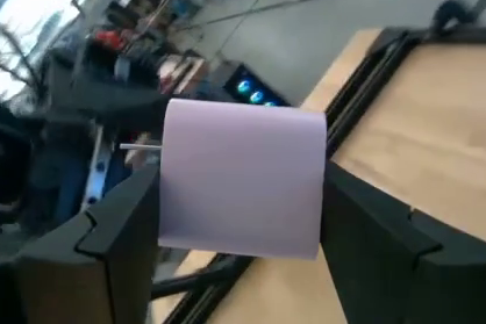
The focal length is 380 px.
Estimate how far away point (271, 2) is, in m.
4.655
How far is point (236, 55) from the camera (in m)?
4.604
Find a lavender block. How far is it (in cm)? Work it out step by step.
Location: (241, 181)
Opposite edges: (235, 253), (247, 105)
Size in pixels = sqrt((247 - 235)^2 + (253 - 105)^2) = 148 px
True size: about 4.0 cm
Depth = focal length * true size / size in pixels = 380 * 4.0 / 148 = 10.3 cm
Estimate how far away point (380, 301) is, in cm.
7.1
